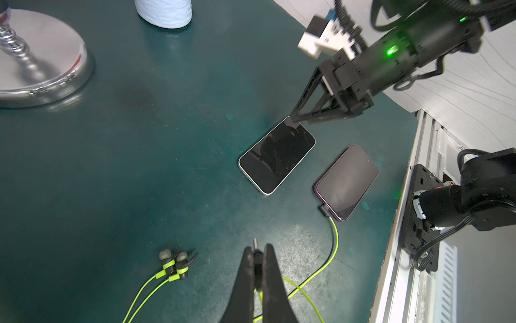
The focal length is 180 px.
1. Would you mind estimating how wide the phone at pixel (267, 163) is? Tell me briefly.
About 7.1 cm across.
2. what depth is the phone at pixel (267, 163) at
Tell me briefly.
Somewhere near 29.6 cm.
